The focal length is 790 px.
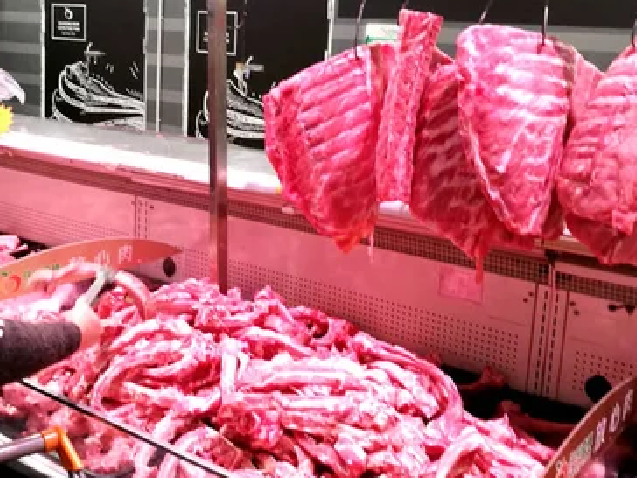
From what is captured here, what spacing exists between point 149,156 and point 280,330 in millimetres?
1074

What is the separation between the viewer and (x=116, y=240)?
8.69ft

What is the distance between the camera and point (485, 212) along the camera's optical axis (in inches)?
75.1

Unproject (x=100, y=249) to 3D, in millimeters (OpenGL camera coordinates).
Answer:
(-727, -35, -2615)

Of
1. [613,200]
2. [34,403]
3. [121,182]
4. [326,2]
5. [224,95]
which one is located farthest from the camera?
[326,2]

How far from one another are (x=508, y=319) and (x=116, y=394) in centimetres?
108

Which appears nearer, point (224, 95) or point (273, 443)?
point (273, 443)

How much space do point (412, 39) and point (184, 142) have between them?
2039 mm

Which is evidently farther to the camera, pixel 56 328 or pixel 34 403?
pixel 34 403

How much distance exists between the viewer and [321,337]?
2.42 meters

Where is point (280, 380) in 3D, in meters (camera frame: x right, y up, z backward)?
(-0.10, -0.36, -2.06)

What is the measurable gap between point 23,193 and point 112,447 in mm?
1854

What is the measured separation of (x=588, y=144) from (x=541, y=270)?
49 centimetres

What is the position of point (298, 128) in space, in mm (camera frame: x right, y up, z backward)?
(-55, 299, -2127)

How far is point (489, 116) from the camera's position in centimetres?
179

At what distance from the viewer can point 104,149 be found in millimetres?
3204

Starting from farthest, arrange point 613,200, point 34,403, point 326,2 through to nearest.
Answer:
point 326,2 → point 34,403 → point 613,200

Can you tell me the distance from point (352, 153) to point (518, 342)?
0.69 metres

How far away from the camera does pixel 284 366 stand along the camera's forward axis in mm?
2125

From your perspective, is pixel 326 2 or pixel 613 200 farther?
pixel 326 2

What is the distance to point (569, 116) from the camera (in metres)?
1.80

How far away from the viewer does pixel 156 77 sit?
24.8ft

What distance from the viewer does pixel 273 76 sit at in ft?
22.3
